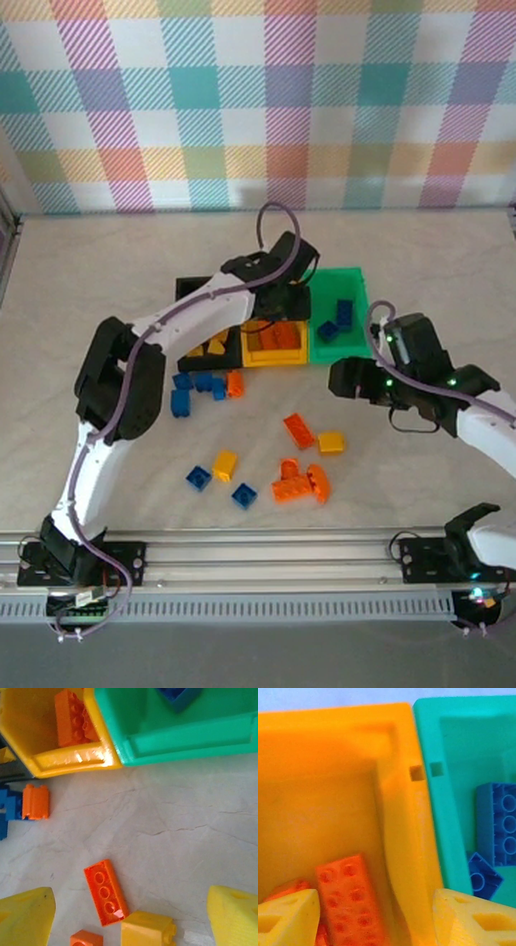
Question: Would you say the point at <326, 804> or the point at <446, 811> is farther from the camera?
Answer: The farther one is the point at <326, 804>.

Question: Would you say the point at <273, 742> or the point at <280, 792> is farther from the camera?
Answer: The farther one is the point at <280, 792>.

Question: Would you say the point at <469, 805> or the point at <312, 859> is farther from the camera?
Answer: The farther one is the point at <469, 805>.

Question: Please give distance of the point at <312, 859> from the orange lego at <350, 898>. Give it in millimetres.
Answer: Just about 40 mm.

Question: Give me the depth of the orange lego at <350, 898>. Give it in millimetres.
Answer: I'd say 144 mm.

